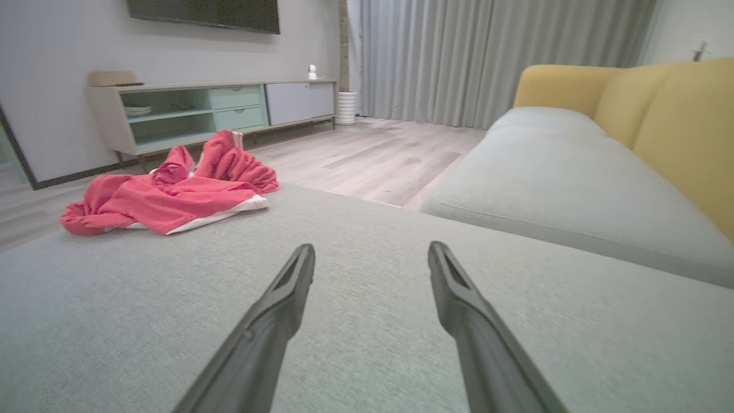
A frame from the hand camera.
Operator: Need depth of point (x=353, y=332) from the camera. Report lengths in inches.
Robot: 8.8
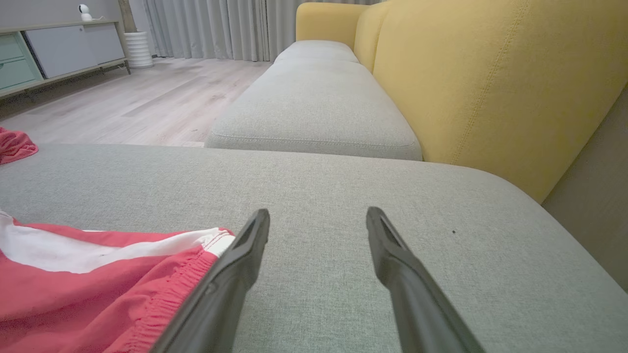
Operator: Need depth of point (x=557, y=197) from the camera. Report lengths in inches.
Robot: 22.6
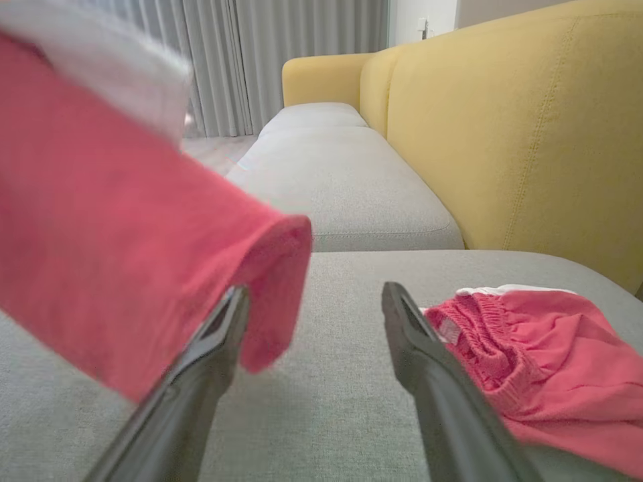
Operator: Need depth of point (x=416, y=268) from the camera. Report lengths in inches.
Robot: 16.2
